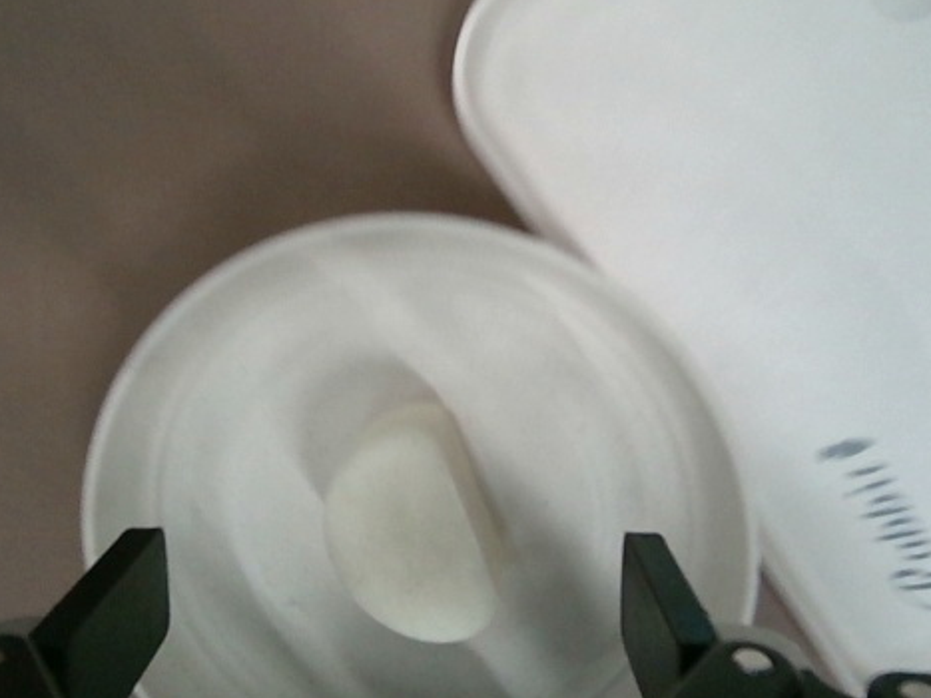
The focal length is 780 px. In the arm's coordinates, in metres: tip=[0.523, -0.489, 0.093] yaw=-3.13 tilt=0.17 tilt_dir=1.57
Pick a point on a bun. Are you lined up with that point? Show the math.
Bun: pixel (405, 529)
Going straight down, the gripper lands at: (408, 434)
Offset right in the picture ≈ -0.001 m
Offset up in the picture ≈ -0.026 m
Picture right, in the arm's axes = (cos(yaw), sin(yaw)) = (cos(-3.13), sin(-3.13)) = (-1.000, -0.012)
Picture up, in the arm's axes = (-sin(yaw), cos(yaw)) = (0.012, -1.000)
Move = offset right × picture right + offset up × picture up = -0.001 × (-1.000, -0.012) + (-0.026) × (0.012, -1.000) = (0.001, 0.026) m
Target = tip + move = (0.523, -0.489) + (0.001, 0.026) = (0.524, -0.463) m
Distance to move = √(0.001² + 0.026²) = 0.026 m
Lined up (within 0.02 m)? 0.026 ≥ 0.02, so no
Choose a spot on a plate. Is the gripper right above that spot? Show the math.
Plate: pixel (198, 336)
Going straight down, the gripper lands at: (408, 434)
Offset right in the picture ≈ -0.060 m
Offset up in the picture ≈ 0.032 m
Picture right, in the arm's axes = (cos(yaw), sin(yaw)) = (cos(-3.13), sin(-3.13)) = (-1.000, -0.012)
Picture up, in the arm's axes = (-sin(yaw), cos(yaw)) = (0.012, -1.000)
Move = offset right × picture right + offset up × picture up = -0.060 × (-1.000, -0.012) + 0.032 × (0.012, -1.000) = (0.060, -0.031) m
Target = tip + move = (0.523, -0.489) + (0.060, -0.031) = (0.583, -0.520) m
Distance to move = √(0.060² + (-0.031)²) = 0.068 m
Lined up (within 0.02 m)? 0.068 ≥ 0.02, so no
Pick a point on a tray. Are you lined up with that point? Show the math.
Tray: pixel (796, 200)
Going straight down, the gripper lands at: (408, 434)
Offset right in the picture ≈ 0.116 m
Offset up in the picture ≈ 0.066 m
Picture right, in the arm's axes = (cos(yaw), sin(yaw)) = (cos(-3.13), sin(-3.13)) = (-1.000, -0.012)
Picture up, in the arm's axes = (-sin(yaw), cos(yaw)) = (0.012, -1.000)
Move = offset right × picture right + offset up × picture up = 0.116 × (-1.000, -0.012) + 0.066 × (0.012, -1.000) = (-0.115, -0.067) m
Target = tip + move = (0.523, -0.489) + (-0.115, -0.067) = (0.408, -0.556) m
Distance to move = √((-0.115)² + (-0.067)²) = 0.133 m
Lined up (within 0.02 m)? 0.133 ≥ 0.02, so no
